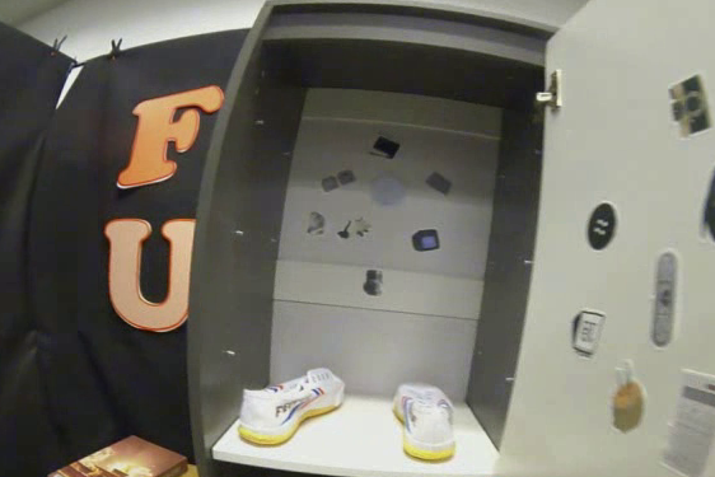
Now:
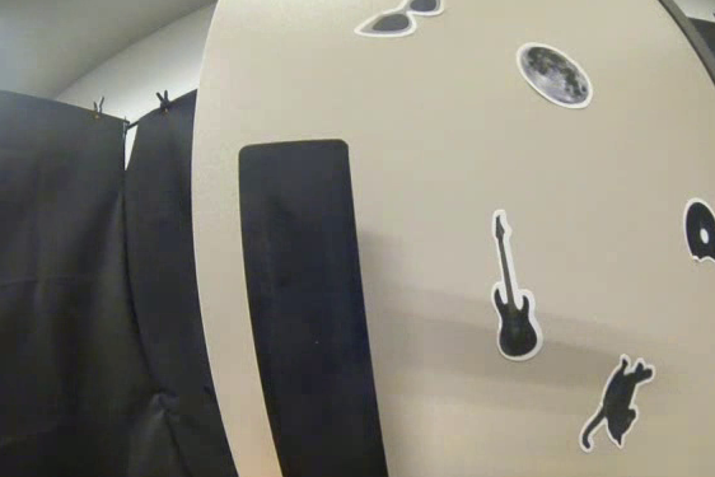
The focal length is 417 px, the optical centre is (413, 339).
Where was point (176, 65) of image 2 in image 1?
[136, 14]
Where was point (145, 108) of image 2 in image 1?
[94, 52]
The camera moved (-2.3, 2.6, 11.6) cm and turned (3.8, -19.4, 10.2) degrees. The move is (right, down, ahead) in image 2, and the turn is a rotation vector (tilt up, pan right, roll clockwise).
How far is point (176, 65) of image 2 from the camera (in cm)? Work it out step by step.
In image 1: (136, 14)
Lens distortion: too large to triangulate
Depth by eye ≈ 114.1 cm
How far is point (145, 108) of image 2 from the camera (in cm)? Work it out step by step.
In image 1: (94, 52)
Lens distortion: too large to triangulate
Depth by eye ≈ 109.8 cm
